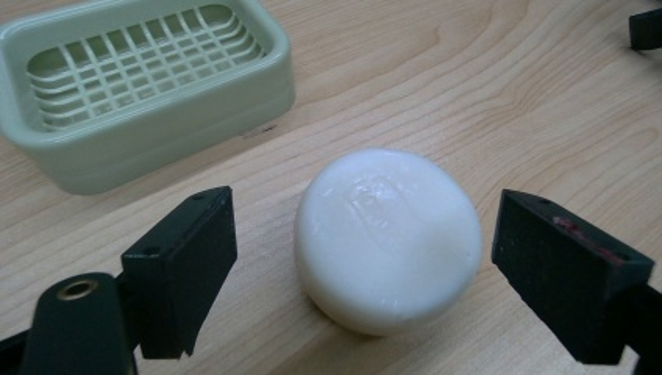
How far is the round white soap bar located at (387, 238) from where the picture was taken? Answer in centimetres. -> 11.0
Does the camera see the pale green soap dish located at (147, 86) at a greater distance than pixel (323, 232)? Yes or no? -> yes
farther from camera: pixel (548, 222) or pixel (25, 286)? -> pixel (25, 286)
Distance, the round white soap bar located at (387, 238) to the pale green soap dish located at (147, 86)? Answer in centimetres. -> 13.5
